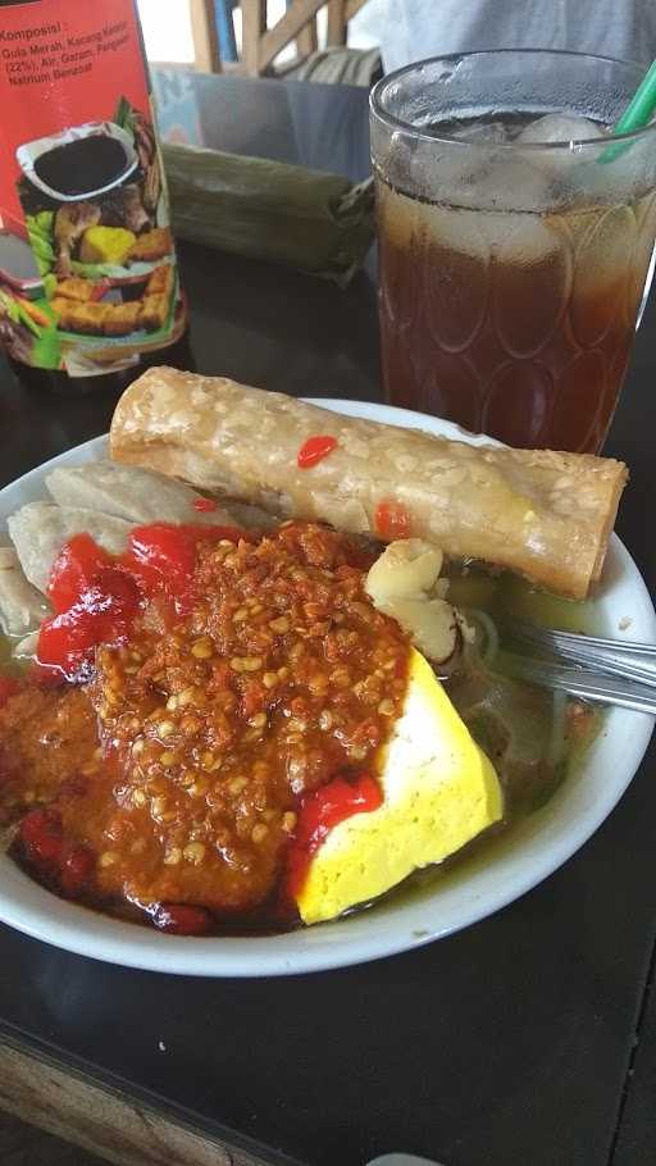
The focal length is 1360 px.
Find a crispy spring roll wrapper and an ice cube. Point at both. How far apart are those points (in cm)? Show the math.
Crispy spring roll wrapper: pixel (379, 476), depth ≈ 36.8 cm
Ice cube: pixel (559, 130), depth ≈ 38.7 cm
Gap across the image ≈ 11.3 cm
Depth gap = 38.7 - 36.8 = 1.9 cm
Distance = sqrt(gap across the image^2 + depth gap^2) = sqrt(11.3^2 + 1.9^2) = 11.5 cm
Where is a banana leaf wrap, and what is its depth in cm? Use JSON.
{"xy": [270, 210], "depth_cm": 53.5}
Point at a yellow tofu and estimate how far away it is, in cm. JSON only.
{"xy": [410, 805], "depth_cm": 30.9}
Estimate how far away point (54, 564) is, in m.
0.357
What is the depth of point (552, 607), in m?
0.364
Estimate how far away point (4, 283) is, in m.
0.441
